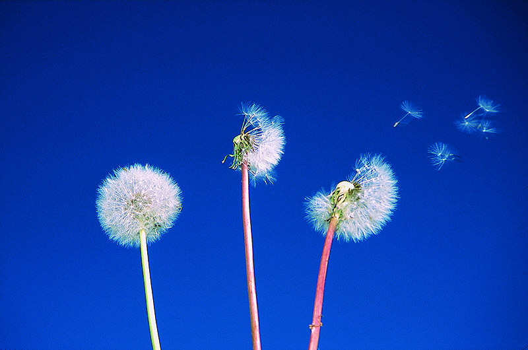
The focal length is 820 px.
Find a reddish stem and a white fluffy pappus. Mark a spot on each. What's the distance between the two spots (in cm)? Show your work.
Reddish stem: pixel (249, 260), depth ≈ 41.6 cm
White fluffy pappus: pixel (358, 201), depth ≈ 43.4 cm
Gap in the image plane ≈ 6.4 cm
Depth gap = 43.4 − 41.6 = 1.8 cm
Distance = √(gap in the image plane² + depth gap²) = √(6.4² + 1.8²) = 6.6 cm
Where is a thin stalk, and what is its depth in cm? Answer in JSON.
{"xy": [148, 292], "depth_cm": 42.4}
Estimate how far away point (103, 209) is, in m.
0.487
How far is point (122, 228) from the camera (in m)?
0.476
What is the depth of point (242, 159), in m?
0.457
